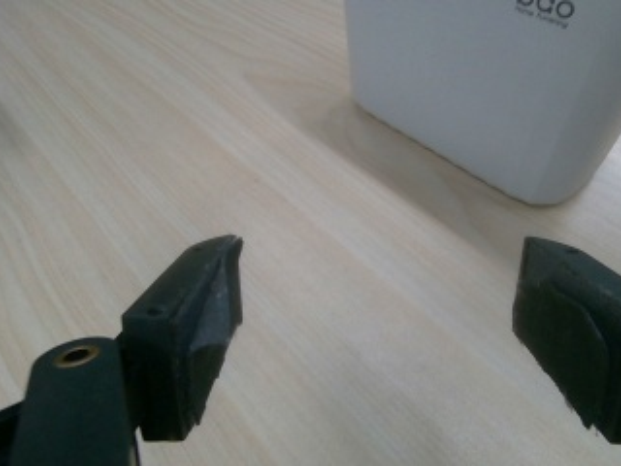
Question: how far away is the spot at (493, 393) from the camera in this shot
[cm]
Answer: Around 15.7 centimetres.

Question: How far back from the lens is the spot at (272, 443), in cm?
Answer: Around 15.6 centimetres.

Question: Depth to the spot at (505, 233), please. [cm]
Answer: Around 19.8 centimetres.

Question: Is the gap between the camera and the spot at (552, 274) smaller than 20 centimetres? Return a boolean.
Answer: True

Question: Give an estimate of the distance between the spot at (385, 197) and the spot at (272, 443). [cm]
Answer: Around 12.6 centimetres.

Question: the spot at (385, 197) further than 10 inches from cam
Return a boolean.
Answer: False

